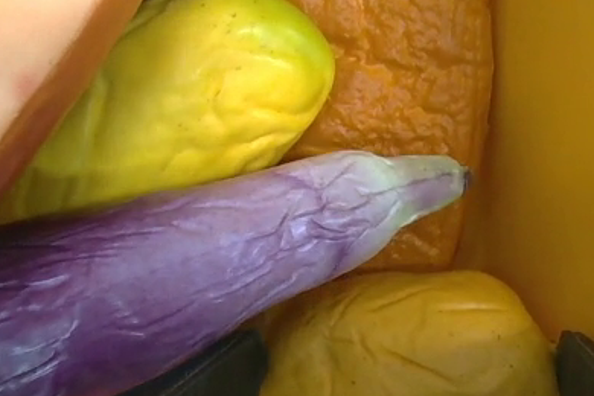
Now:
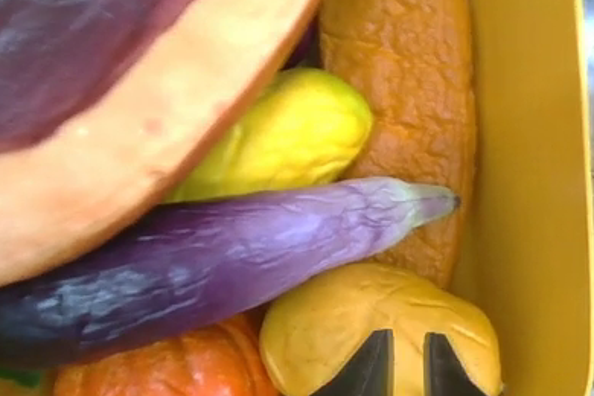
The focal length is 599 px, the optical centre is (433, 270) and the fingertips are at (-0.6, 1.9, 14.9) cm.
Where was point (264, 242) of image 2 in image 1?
[147, 291]
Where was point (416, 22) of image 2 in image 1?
out of view
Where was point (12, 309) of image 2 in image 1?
out of view
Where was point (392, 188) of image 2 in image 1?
[361, 172]
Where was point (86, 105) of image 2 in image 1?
out of view
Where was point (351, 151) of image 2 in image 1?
[296, 118]
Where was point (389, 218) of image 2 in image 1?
[359, 222]
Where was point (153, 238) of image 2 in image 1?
out of view
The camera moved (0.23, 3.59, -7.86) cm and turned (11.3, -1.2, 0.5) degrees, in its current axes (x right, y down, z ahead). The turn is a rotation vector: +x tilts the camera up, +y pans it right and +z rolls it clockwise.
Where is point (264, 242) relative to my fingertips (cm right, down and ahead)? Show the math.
Match in image 1: (147, 291)
Lens distortion: small
Corrected for the turn = (147, 291) rotated by (-11.3, 1.2, -0.5) degrees = (155, 413)
Disparity in y = 413 - 242 = 171 px
Pixels from centre = 413 - 270 = 143 px
Depth = (focal length * move down - pixels from centre * move ahead) / disparity = (599 * 3.59 - 143 * (-7.86)) / 171 = (2150.41 - (-1123.98)) / 171 = 3274.39 / 171 = 19.1 cm
Right of the camera = (x - centre x) * depth / focal length = (264 - 433) * 19.1 / 599 = -5.4 cm
Down from the camera = (y - centre y) * depth / focal length = (242 - 270) * 19.1 / 599 = -0.9 cm
Offset = (right, down, depth) - fingertips = (-5.4, -0.9, 19.1) - (-0.6, 1.9, 14.9) = (-4.8, -2.8, 4.2) cm
Between the fingers? no
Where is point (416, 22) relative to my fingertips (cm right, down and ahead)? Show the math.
Match in image 1: out of view, so can't triangulate
Depth: about 22.8 cm
Right of the camera = (x - centre x) * depth / focal length = (416 - 433) * 22.8 / 599 = -0.6 cm
Down from the camera = (y - centre y) * depth / focal length = (22 - 270) * 22.8 / 599 = -9.4 cm
Offset = (right, down, depth) - fingertips = (-0.6, -9.4, 22.8) - (-0.6, 1.9, 14.9) = (0.0, -11.3, 7.9) cm
Between the fingers? no
